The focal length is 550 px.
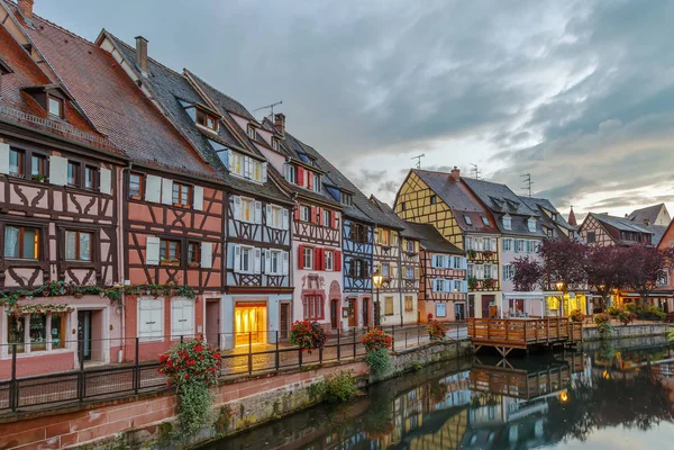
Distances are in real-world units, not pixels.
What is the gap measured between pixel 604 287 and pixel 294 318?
31.9 m

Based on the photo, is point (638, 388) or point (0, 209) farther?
point (638, 388)

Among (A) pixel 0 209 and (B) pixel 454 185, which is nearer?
(A) pixel 0 209

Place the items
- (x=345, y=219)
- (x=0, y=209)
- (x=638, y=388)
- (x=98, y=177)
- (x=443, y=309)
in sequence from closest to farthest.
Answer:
(x=0, y=209), (x=98, y=177), (x=638, y=388), (x=345, y=219), (x=443, y=309)

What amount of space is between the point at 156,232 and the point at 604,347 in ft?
103

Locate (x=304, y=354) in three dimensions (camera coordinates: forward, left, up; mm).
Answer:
(18609, 1091, -4420)

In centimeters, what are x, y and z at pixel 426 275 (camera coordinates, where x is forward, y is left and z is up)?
(4384, -717, -401)

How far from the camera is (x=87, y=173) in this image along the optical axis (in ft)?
55.5

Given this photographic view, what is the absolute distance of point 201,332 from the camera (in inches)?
808

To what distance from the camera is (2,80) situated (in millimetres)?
16031

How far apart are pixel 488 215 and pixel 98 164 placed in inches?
1552

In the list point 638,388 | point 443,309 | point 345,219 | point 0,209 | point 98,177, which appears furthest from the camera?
point 443,309

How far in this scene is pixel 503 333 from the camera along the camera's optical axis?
98.6 feet

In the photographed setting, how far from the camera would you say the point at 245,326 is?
24188 mm

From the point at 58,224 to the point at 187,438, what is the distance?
23.8 ft

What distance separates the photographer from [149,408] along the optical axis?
12.6m

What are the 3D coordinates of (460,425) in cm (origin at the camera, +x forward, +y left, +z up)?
(1814, -409, -666)

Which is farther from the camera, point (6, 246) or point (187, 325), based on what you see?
point (187, 325)

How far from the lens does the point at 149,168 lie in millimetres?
18828

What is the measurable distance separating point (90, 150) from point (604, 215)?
2684 inches

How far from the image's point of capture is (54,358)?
49.8 ft

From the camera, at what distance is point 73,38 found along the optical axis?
75.3ft

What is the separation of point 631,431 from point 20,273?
18.8m
